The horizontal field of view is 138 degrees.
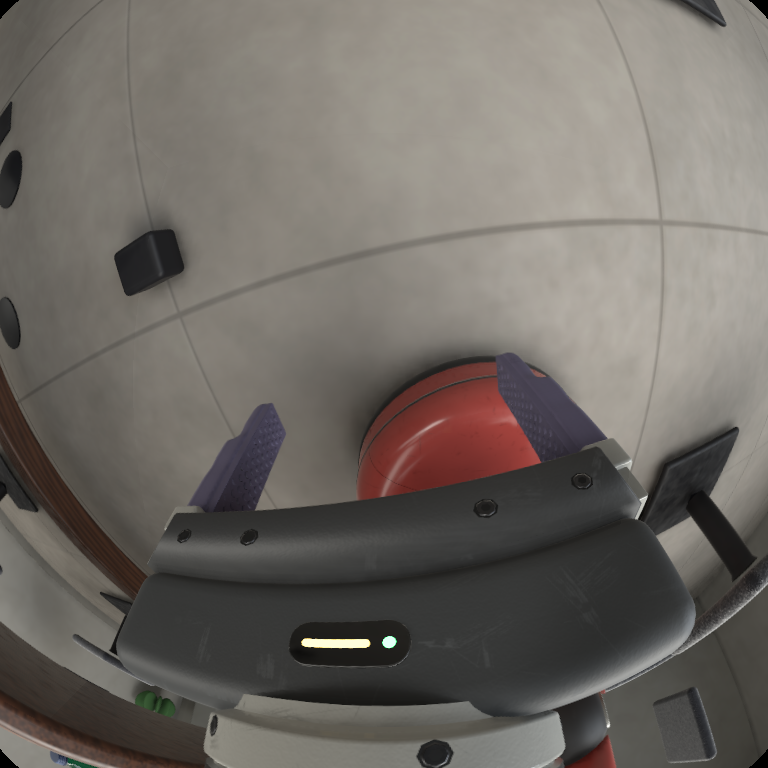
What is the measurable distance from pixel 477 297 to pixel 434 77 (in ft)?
1.304

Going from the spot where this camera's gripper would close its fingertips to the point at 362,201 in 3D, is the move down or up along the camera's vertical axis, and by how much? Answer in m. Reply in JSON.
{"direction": "up", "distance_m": 0.295}

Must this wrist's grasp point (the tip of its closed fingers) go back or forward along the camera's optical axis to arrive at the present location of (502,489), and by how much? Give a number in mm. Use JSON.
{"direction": "back", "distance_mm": 94}

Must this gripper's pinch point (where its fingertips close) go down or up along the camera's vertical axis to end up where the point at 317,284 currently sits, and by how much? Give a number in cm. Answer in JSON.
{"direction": "up", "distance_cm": 17.3}

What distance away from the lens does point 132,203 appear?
41.7 centimetres

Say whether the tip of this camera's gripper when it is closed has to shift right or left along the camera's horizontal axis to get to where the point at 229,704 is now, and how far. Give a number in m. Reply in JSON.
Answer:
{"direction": "left", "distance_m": 0.025}

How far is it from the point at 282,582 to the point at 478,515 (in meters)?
0.040

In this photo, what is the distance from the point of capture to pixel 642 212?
1.381ft

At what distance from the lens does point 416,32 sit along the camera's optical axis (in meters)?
0.297

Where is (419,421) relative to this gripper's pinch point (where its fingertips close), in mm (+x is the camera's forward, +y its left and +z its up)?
(307, -51, -48)

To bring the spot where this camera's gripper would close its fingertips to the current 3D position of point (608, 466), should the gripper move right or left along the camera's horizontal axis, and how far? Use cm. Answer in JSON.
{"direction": "right", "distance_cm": 4.7}

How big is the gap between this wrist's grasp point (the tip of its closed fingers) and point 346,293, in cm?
40.2

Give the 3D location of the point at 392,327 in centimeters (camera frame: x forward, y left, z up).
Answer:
(54.5, -1.5, 9.7)

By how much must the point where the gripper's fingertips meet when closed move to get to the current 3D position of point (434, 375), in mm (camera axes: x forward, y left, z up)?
(377, -84, 21)

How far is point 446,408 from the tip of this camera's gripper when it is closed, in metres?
0.310

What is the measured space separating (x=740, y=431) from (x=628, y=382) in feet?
2.904

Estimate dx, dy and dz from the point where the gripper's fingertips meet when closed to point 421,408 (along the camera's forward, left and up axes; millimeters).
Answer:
(318, -55, -30)

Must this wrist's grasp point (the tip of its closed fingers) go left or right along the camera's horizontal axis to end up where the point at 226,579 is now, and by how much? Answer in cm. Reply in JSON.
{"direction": "left", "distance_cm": 3.3}

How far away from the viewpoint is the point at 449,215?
457 mm

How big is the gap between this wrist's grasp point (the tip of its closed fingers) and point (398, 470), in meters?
0.345
